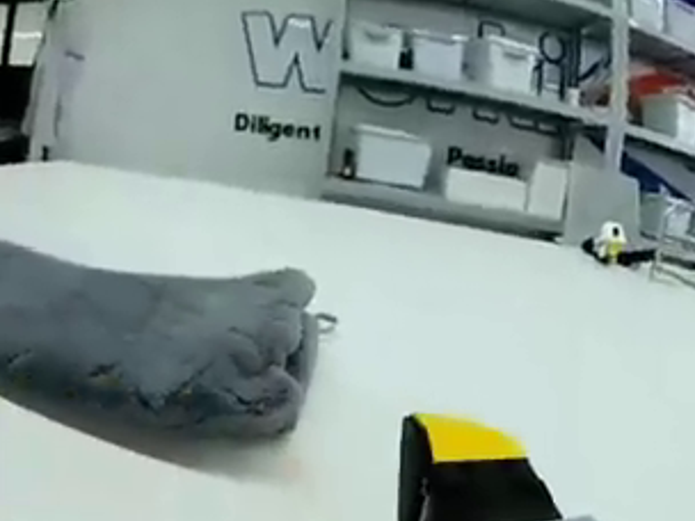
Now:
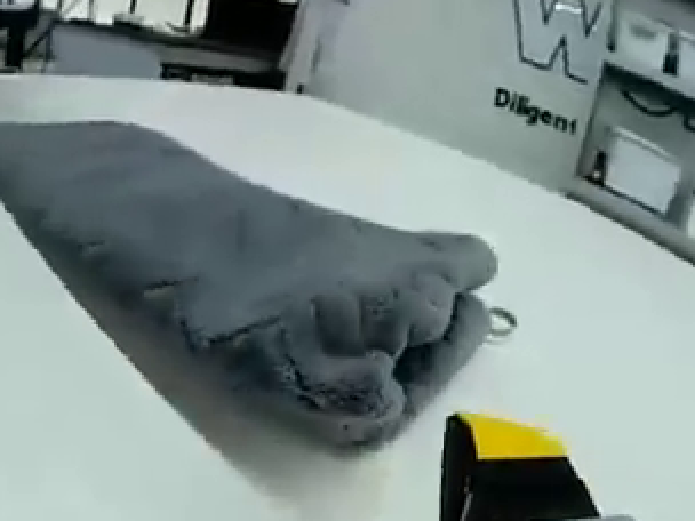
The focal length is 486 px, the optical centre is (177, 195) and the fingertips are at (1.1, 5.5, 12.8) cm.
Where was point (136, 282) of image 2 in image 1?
[73, 375]
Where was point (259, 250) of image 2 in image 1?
[150, 325]
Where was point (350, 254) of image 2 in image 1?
[226, 308]
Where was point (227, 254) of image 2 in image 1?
[130, 336]
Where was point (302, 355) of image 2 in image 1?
[232, 384]
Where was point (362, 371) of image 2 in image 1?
[272, 380]
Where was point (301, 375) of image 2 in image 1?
[239, 396]
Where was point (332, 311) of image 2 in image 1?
[240, 351]
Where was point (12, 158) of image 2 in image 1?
out of view
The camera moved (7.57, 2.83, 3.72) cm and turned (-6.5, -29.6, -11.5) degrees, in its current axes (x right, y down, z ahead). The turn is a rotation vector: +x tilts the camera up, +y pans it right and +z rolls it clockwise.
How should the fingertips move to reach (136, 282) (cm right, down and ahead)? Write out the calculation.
Match in image 1: (73, 375)
Lens distortion: small
With the camera's turn undone = (73, 375) rotated by (6.5, 29.6, 11.5) degrees = (300, 317)
Parallax in x = 300 - 136 = 164 px
Pixels from centre = 300 - 177 = 123 px
Depth = (focal length × move right - pixels from centre × move ahead) / parallax = (486 × 7.57 - 123 × 3.72) / 164 = (3679.02 - 457.56) / 164 = 3221.46 / 164 = 19.6 cm
Right of the camera = (x - centre x) × depth / focal length = (136 - 177) × 19.6 / 486 = -1.7 cm
Down from the camera = (y - centre y) × depth / focal length = (282 - 195) × 19.6 / 486 = 3.5 cm
From the fingertips = (right, down, depth) - fingertips = (-1.7, 3.5, 19.6) - (1.1, 5.5, 12.8) = (-2.8, -2.0, 6.8) cm
Is that point where the fingertips would close? no
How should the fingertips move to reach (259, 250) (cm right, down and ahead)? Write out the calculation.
Match in image 1: (150, 325)
Lens distortion: small
With the camera's turn undone = (150, 325) rotated by (6.5, 29.6, 11.5) degrees = (391, 295)
Parallax in x = 391 - 259 = 132 px
Pixels from centre = 391 - 177 = 214 px
Depth = (focal length × move right - pixels from centre × move ahead) / parallax = (486 × 7.57 - 214 × 3.72) / 132 = (3679.02 - 796.08) / 132 = 2882.94 / 132 = 21.8 cm
Right of the camera = (x - centre x) × depth / focal length = (259 - 177) × 21.8 / 486 = 3.7 cm
Down from the camera = (y - centre y) × depth / focal length = (250 - 195) × 21.8 / 486 = 2.5 cm
From the fingertips = (right, down, depth) - fingertips = (3.7, 2.5, 21.8) - (1.1, 5.5, 12.8) = (2.6, -3.0, 9.0) cm
Is that point where the fingertips would close? no
